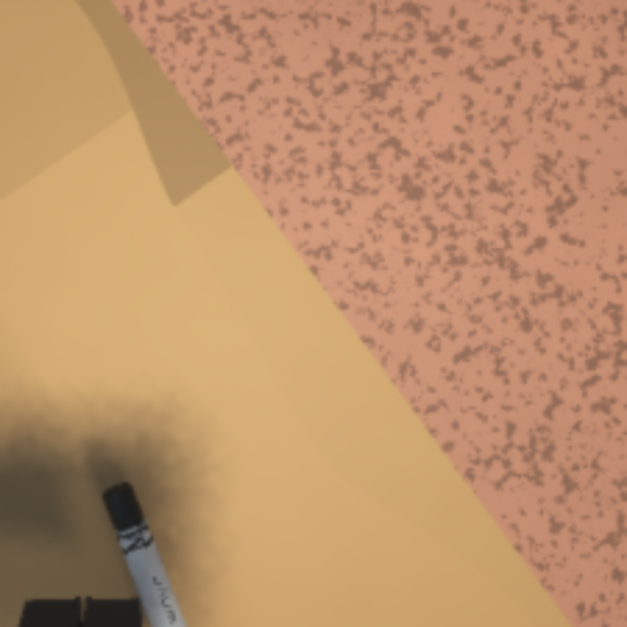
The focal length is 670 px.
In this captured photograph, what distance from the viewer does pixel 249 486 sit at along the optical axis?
0.477ft

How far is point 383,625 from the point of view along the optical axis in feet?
0.483

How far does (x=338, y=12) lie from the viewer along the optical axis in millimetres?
166

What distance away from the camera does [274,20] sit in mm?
163

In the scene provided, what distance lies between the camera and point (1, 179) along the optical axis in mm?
143
